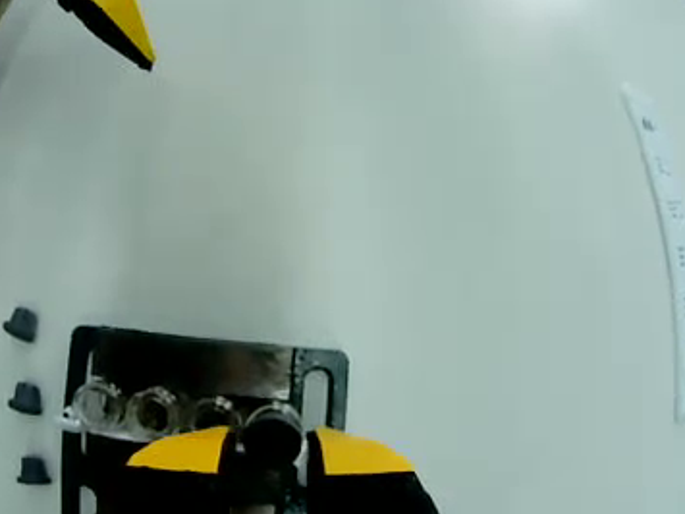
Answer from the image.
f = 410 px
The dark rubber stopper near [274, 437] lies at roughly 0.119m from the camera.
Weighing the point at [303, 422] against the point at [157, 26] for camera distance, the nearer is the point at [303, 422].
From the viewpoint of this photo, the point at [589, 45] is 0.326m away.
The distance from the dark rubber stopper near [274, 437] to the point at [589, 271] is 0.234m.
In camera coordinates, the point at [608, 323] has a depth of 0.239m.
